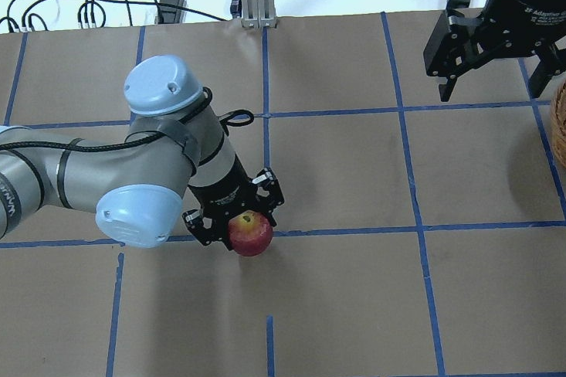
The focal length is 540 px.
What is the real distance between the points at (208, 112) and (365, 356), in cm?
42.8
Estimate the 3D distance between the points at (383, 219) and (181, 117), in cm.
44.8
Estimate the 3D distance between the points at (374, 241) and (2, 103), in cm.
74.5
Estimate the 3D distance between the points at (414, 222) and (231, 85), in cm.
42.6
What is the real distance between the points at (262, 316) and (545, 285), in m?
0.435
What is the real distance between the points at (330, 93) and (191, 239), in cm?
38.3
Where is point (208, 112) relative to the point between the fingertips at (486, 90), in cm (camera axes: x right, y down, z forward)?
-29.4, 1.7, 2.2
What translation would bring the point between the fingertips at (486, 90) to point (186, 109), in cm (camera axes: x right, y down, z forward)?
-31.4, 2.2, -1.0
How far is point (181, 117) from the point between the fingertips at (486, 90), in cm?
32.1
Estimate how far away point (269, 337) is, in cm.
80.9
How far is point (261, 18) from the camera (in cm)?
104.6
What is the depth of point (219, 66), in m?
1.035
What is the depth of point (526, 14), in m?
0.427
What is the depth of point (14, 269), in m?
0.882
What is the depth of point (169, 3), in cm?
119.4
